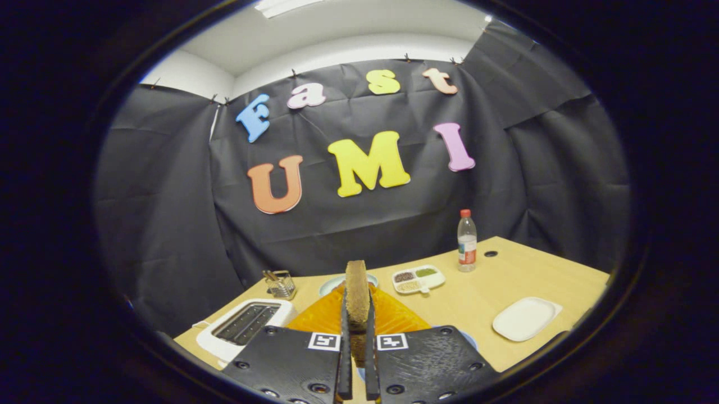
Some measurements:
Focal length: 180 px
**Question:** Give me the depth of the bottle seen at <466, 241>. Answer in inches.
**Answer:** 19.1 inches

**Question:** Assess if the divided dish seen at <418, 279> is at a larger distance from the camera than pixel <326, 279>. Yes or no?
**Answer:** No

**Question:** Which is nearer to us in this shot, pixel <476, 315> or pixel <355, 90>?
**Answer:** Pixel <476, 315>

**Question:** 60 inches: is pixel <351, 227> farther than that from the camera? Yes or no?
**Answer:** No

